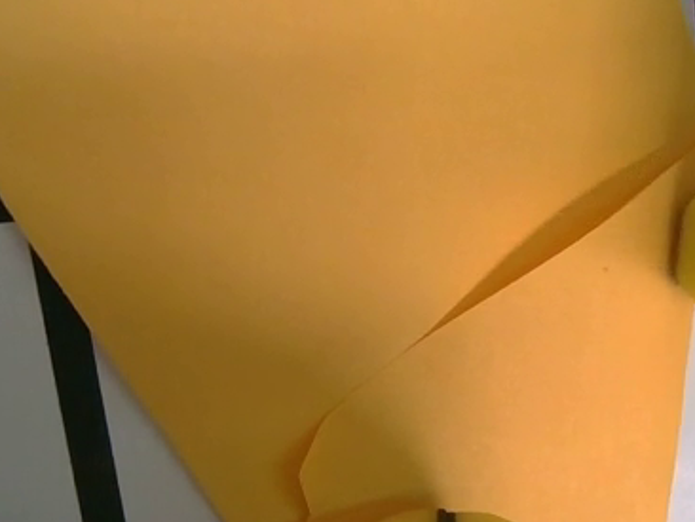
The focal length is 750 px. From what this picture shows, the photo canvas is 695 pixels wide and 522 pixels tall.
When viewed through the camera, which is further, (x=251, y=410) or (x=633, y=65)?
(x=633, y=65)

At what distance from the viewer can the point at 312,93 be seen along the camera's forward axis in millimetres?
89

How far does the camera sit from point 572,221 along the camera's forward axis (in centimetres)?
10.4

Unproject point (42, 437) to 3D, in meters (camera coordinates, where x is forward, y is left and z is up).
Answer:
(0.077, 0.030, -0.017)

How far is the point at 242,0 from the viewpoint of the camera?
86 millimetres

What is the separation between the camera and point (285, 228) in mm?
87

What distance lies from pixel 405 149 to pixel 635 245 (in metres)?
0.040

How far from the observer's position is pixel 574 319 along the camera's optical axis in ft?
0.341

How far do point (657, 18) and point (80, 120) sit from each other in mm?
85

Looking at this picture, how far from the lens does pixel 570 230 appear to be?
0.104 metres

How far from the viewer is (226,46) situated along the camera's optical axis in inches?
3.34

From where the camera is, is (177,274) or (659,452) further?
(659,452)

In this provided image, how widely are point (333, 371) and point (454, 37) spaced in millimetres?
45

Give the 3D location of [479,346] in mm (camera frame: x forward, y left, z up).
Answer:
(97, -17, -11)

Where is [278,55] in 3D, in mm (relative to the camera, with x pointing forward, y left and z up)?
(87, 8, 23)

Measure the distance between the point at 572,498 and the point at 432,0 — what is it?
71mm

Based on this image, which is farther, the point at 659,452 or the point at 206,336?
the point at 659,452

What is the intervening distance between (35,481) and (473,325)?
2.08 inches

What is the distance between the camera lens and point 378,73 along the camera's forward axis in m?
0.092

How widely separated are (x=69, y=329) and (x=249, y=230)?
2.1cm

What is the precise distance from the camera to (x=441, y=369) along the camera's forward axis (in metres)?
0.095
